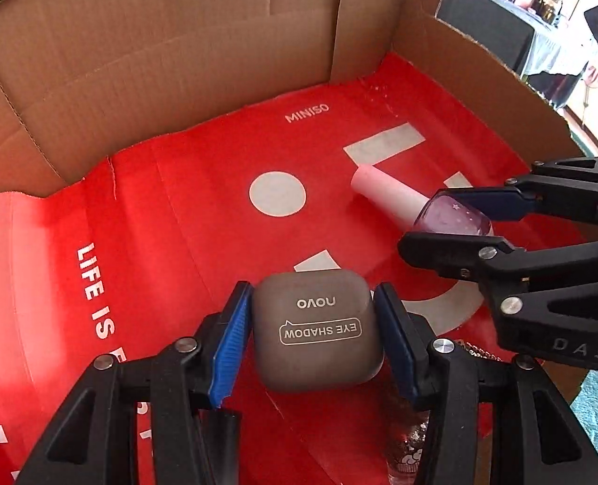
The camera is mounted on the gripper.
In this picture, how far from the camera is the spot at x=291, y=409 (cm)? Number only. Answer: 11.2
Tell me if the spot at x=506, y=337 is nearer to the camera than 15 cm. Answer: yes
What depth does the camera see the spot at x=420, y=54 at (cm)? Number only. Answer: 18.2
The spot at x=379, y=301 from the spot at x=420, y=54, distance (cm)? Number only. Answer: 19.9
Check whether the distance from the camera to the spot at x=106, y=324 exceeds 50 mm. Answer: yes
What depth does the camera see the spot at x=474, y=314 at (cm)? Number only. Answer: 13.6
